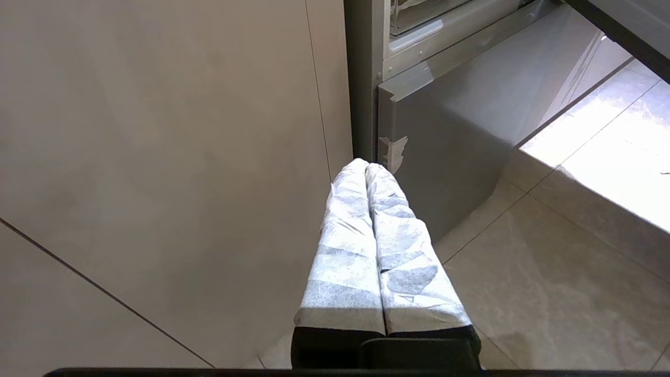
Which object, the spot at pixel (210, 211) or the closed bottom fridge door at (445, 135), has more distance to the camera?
The closed bottom fridge door at (445, 135).
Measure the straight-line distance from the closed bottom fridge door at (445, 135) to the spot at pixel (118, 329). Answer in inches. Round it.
About 31 in.
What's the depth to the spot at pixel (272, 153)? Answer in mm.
About 619 mm.
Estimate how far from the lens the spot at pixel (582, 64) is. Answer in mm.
About 1412 mm.
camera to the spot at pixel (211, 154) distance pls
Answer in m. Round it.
About 0.54 m.
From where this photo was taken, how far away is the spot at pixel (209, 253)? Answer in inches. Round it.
About 26 in.
